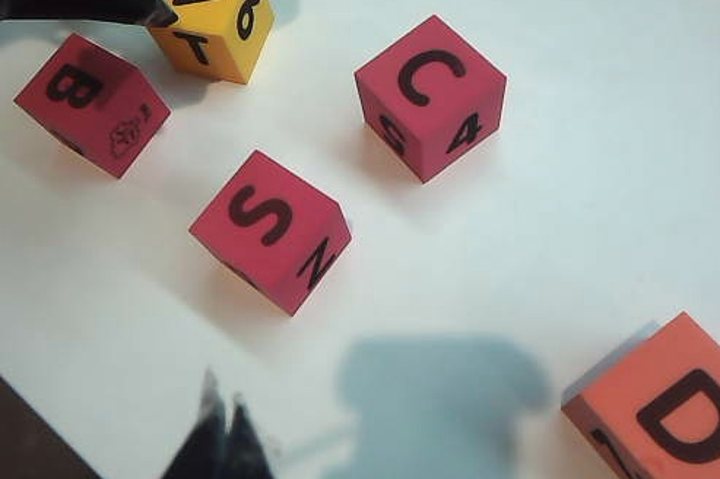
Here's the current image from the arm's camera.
Relative to the gripper, the block at column 431, row 92 is on the right.
In the pointing direction, the distance still to close between the jaws and the block at column 431, row 92 is 22.1 cm.
